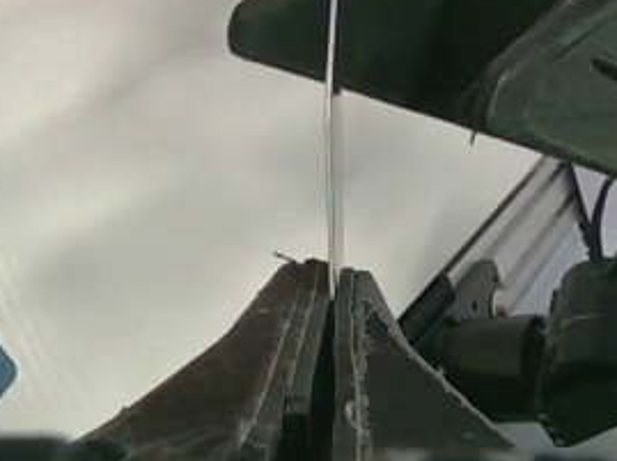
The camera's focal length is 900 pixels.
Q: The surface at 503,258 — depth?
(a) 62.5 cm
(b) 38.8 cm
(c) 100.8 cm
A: a
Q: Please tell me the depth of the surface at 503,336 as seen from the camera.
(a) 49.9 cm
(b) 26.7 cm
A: a
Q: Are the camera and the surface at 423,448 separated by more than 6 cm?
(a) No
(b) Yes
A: b
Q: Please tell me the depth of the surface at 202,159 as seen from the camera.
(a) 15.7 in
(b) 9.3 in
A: a
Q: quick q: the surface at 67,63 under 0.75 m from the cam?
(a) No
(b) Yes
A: b
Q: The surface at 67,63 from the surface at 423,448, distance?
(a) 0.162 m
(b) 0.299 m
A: b
